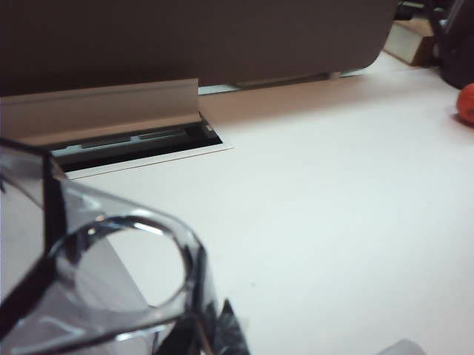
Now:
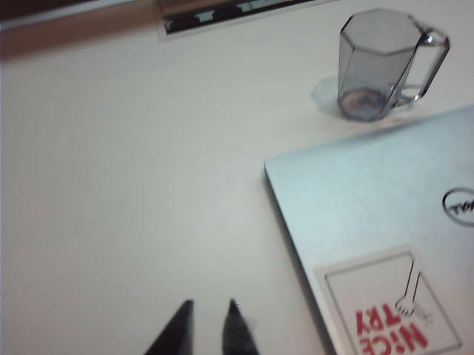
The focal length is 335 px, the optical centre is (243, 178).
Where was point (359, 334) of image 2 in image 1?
out of view
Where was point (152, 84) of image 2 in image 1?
out of view
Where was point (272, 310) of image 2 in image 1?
out of view
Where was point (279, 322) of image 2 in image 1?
out of view
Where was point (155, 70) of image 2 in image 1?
out of view
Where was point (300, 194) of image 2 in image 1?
out of view
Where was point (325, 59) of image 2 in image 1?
[133, 265]
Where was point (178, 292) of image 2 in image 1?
out of view
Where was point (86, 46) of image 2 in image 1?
out of view
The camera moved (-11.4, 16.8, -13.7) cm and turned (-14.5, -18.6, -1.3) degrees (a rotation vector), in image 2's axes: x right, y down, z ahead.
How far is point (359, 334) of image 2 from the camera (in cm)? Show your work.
Match in image 1: out of view, so can't triangulate
Depth by eye ≈ 25.7 cm
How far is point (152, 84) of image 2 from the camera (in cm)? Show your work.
Match in image 1: out of view, so can't triangulate
Depth by eye ≈ 49.4 cm
